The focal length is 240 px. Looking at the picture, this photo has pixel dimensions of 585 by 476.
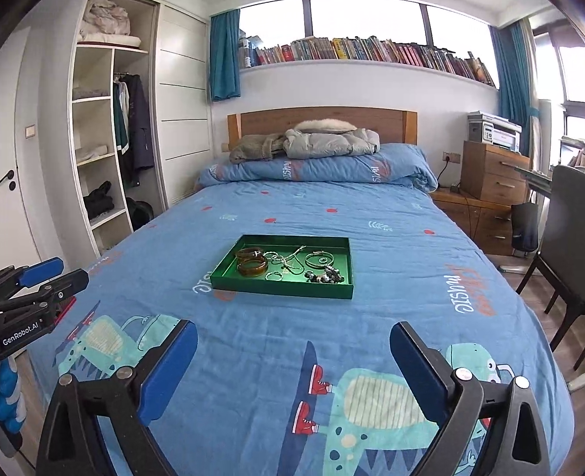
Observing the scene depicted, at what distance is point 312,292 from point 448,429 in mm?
425

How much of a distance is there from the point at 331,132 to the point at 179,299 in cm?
139.4

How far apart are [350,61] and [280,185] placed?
1.255 m

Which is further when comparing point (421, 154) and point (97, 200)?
point (421, 154)

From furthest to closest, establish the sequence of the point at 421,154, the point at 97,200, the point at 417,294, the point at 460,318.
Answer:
the point at 421,154
the point at 97,200
the point at 417,294
the point at 460,318

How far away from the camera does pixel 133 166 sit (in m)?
1.289

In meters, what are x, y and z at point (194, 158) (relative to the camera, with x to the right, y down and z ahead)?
(-0.825, -0.680, 1.840)

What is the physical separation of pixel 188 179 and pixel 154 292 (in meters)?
1.536

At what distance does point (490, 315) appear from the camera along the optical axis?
0.351 m

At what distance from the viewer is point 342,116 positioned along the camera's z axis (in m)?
1.681

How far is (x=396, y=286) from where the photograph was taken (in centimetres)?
47.6

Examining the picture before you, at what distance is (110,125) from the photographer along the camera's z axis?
103.9 centimetres

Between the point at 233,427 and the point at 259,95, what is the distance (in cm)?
215.6

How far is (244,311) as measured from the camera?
1.417ft

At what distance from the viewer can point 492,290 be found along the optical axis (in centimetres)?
42.5

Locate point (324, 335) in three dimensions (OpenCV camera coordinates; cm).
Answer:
(5.3, 16.0, 37.1)

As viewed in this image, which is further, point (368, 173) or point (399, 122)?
point (399, 122)

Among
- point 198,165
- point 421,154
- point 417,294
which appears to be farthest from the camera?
point 198,165

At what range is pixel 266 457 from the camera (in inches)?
7.69

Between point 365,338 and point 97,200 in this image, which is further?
point 97,200

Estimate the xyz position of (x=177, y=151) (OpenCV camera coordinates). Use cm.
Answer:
(-88.3, -67.2, 161.4)

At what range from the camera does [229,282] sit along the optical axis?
0.483 m

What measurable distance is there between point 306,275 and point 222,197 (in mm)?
867
